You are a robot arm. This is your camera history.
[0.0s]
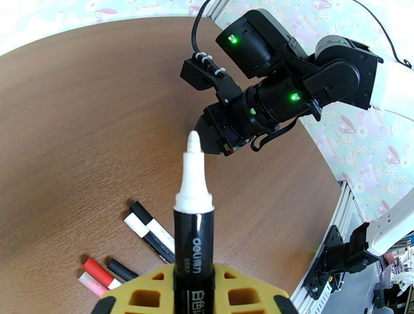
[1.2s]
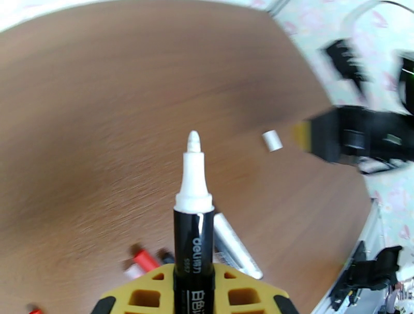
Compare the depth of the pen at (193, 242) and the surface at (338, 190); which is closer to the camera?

Pretty sure it's the pen at (193, 242).

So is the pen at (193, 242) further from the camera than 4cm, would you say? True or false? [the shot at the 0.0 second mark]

true

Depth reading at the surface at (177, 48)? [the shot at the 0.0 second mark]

Its depth is about 44.9cm.

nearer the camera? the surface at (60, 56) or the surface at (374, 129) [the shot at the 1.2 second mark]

The nearer one is the surface at (374, 129).

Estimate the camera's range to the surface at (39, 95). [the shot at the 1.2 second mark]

21.0cm, roughly.

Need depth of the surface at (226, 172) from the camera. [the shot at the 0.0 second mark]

Somewhere near 36.5cm.

